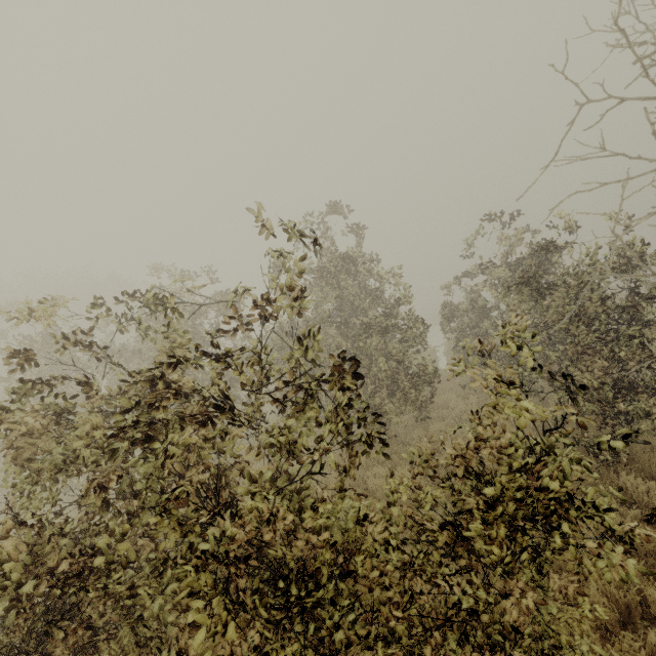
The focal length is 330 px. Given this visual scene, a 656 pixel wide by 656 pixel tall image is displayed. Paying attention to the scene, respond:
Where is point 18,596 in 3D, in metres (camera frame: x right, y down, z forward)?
(-2.32, 2.01, 2.46)

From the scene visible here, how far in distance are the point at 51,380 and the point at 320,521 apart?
3604 mm

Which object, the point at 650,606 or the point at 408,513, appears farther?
the point at 650,606

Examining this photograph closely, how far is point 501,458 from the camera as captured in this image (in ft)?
6.77

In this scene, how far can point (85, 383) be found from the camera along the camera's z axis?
2998mm

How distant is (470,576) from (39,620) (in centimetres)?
329

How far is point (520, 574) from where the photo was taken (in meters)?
1.60

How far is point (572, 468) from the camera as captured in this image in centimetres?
219

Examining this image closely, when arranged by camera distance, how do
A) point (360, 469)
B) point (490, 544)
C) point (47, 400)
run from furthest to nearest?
1. point (360, 469)
2. point (47, 400)
3. point (490, 544)

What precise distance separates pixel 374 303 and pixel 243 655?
28.2ft

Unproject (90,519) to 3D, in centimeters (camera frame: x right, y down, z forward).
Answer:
(-195, 157, 269)

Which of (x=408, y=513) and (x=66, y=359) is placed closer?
(x=408, y=513)

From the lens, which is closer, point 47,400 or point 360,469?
point 47,400

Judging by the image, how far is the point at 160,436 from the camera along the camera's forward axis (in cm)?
234

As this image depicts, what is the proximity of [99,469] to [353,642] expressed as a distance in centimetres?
265

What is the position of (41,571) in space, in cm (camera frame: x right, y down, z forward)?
(-206, 175, 236)

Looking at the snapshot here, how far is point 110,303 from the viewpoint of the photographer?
2980cm

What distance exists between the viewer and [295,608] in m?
1.48

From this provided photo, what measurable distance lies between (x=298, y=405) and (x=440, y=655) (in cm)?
175

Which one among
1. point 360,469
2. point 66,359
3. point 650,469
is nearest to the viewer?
point 650,469

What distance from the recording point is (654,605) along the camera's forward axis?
3592 millimetres

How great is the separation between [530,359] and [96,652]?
404 centimetres
